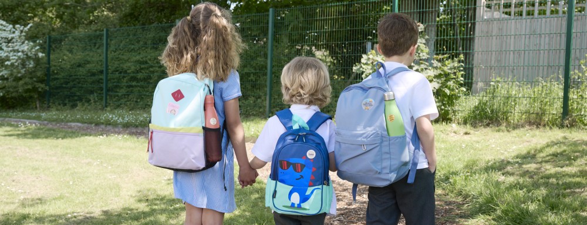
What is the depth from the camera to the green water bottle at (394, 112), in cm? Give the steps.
Edge pixels: (388, 91), (396, 136)
Actual size across the view ≈ 21.4 cm
Size in pixels = √((396 − 388)² + (136 − 91)²) = 46 px
Focal length ≈ 530 px
Distance from the camera = focal length × actual size ÷ size in pixels = 530 × 21.4 ÷ 46 = 246.6 cm
